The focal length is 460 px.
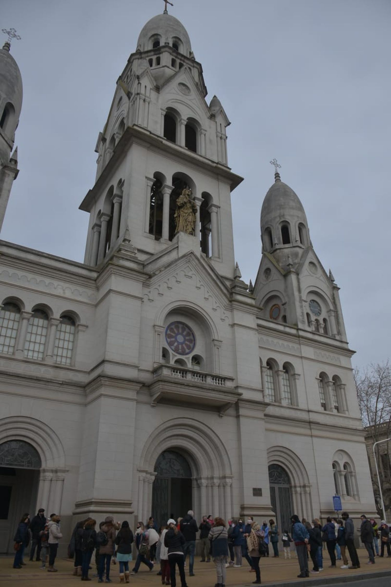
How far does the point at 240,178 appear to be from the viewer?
115 ft

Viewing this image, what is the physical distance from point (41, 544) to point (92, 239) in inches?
834

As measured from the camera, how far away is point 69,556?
18047 mm

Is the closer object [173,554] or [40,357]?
[173,554]

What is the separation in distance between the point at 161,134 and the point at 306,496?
2557 cm

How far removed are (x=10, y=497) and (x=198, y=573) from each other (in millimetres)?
11362

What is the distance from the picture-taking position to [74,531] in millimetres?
15430

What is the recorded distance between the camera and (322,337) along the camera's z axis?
34562 mm

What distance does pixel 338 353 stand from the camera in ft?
114

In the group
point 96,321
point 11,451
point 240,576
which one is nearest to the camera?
point 240,576

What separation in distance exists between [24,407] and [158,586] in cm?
1101

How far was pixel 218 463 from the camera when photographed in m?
23.6

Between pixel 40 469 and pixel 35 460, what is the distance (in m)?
0.48

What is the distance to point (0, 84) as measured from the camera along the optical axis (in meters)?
30.4

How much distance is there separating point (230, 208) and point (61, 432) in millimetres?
19718

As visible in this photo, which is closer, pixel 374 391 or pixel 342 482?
pixel 342 482

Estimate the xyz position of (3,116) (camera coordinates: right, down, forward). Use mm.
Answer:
(-12789, -11780, 30703)

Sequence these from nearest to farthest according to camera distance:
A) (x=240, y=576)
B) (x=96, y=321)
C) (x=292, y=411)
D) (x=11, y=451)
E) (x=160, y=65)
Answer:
(x=240, y=576)
(x=11, y=451)
(x=96, y=321)
(x=292, y=411)
(x=160, y=65)

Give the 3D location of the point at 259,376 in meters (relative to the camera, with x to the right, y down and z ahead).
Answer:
(3.70, 4.81, 26.75)

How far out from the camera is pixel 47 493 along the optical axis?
65.5 feet

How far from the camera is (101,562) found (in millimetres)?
13102

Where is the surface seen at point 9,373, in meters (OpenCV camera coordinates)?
(-8.37, 3.58, 20.69)

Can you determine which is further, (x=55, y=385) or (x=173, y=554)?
(x=55, y=385)
